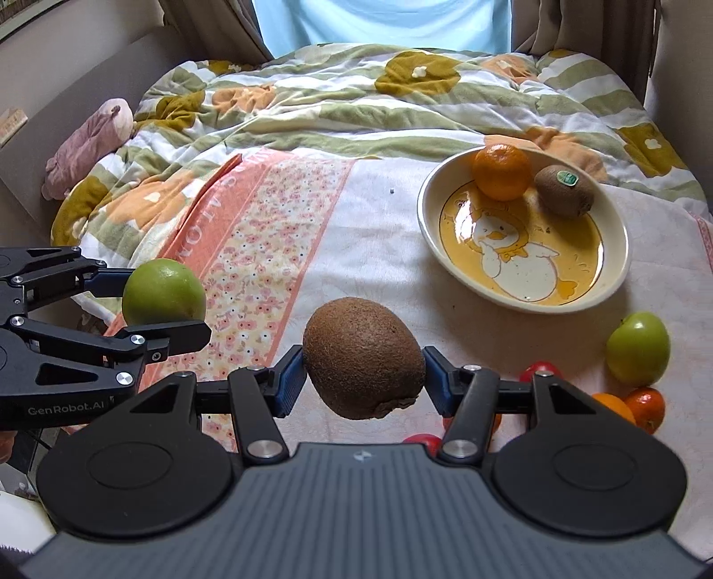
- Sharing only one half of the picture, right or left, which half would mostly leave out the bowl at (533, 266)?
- left
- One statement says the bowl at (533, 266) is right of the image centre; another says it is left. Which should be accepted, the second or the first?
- the first
